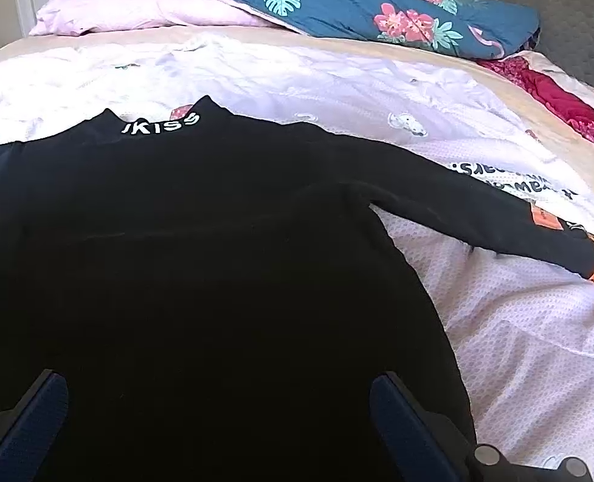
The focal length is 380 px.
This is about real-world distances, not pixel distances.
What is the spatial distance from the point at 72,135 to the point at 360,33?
3.060 feet

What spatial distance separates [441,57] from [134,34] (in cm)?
96.3

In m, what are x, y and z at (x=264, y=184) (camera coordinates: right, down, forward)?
(-0.028, -0.050, 0.327)

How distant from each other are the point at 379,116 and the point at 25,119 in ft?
1.727

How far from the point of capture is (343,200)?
31.3cm

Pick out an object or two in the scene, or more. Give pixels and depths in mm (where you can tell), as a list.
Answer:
- blue flowered quilt (343, 6): 955 mm
- pink pillow (129, 3): 985 mm
- grey headboard (587, 13)

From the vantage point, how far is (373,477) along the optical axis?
15.2 cm

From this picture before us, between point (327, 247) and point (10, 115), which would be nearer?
point (327, 247)

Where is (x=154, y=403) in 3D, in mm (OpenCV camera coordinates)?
(-71, 84, 169)

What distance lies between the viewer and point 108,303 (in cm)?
21.2

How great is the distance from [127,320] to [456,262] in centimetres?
24.3

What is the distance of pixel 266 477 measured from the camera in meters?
0.148

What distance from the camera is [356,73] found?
24.86 inches

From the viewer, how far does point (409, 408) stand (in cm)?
9.2

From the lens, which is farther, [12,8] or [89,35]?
[12,8]

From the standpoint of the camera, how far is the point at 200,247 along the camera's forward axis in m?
0.259

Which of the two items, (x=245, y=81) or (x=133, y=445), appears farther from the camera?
(x=245, y=81)

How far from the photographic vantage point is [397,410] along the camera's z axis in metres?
0.096
